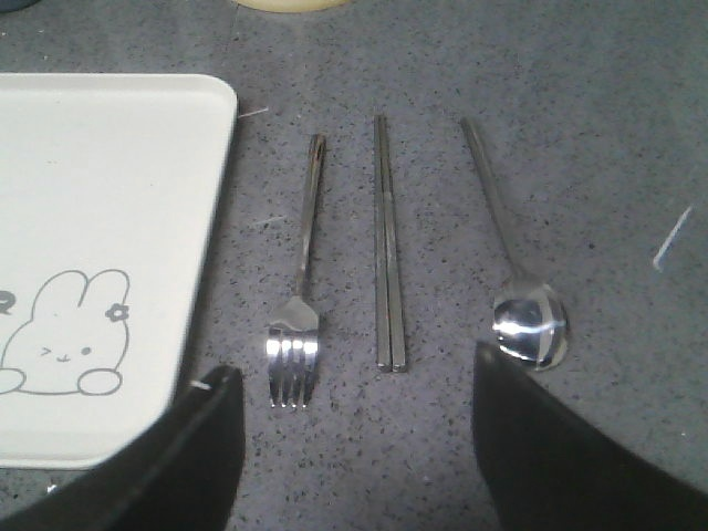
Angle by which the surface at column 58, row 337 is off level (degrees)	0°
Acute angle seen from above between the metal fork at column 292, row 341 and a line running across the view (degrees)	89°
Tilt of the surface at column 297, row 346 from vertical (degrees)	87°
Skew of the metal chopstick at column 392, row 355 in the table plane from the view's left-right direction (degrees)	89°
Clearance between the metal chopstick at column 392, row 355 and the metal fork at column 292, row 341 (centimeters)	2.9 cm
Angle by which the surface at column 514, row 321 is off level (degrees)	3°
